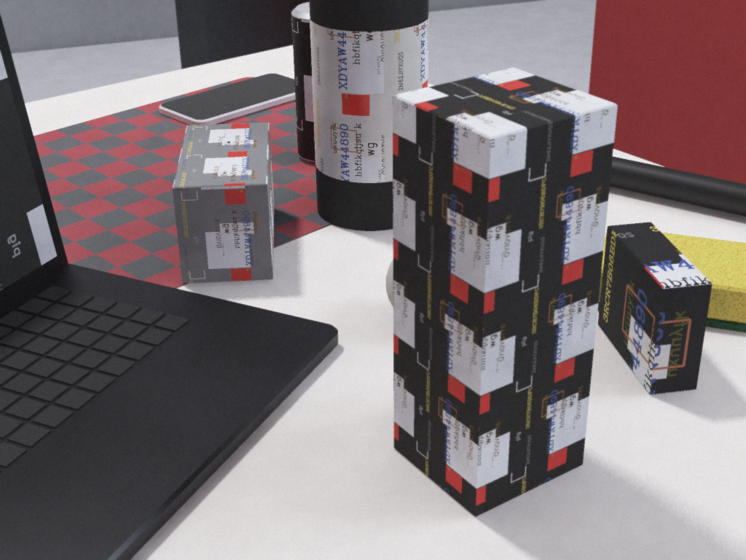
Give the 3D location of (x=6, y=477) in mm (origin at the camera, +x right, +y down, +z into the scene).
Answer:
(-187, 101, 554)

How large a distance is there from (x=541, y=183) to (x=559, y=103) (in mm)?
39

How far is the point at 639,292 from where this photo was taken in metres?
0.64

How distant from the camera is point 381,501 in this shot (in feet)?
1.82

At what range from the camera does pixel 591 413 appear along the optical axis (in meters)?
0.62

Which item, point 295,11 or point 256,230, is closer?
point 256,230

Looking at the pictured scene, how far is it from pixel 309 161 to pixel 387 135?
0.17 metres

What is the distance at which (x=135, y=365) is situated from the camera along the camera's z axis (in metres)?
0.65

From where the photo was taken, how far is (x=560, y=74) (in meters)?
3.33

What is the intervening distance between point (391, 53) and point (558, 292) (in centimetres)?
32.2

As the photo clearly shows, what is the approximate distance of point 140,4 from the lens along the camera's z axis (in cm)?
368.1

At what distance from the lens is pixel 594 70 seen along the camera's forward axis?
2270mm

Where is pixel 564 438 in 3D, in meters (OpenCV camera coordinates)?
(0.099, 0.082, 0.559)

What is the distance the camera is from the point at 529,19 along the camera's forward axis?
392.7cm

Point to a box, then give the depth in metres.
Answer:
[653,307], 0.617 metres

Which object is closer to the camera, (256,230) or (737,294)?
(737,294)

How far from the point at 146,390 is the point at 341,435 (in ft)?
0.38

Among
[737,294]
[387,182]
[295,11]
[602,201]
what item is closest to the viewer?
[602,201]
